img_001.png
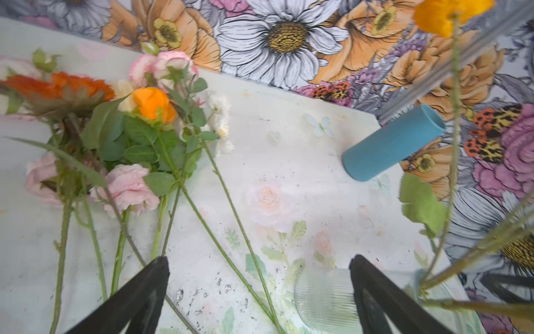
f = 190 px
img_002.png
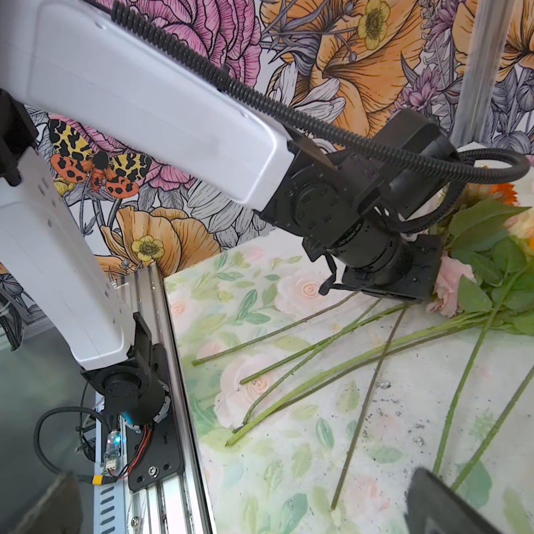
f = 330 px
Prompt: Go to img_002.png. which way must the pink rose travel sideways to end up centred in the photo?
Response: left

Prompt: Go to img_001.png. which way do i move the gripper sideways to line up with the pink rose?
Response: left

